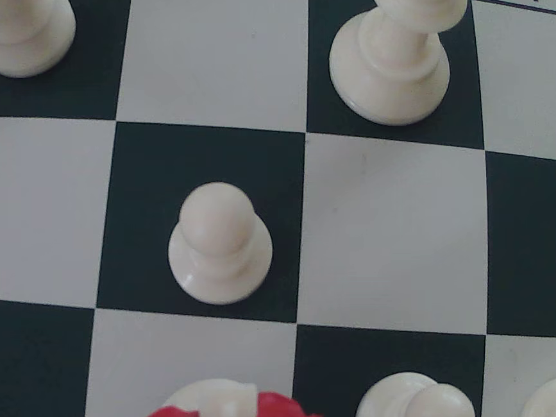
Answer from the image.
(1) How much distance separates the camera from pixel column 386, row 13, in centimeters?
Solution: About 12.6 centimeters.
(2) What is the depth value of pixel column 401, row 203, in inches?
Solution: About 6.0 inches.
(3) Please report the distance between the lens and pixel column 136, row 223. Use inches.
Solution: About 5.8 inches.
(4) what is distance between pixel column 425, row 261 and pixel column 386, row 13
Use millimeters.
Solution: About 49 millimeters.
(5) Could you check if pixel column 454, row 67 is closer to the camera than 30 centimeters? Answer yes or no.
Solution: Yes.
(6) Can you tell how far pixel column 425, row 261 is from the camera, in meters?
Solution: About 0.149 meters.
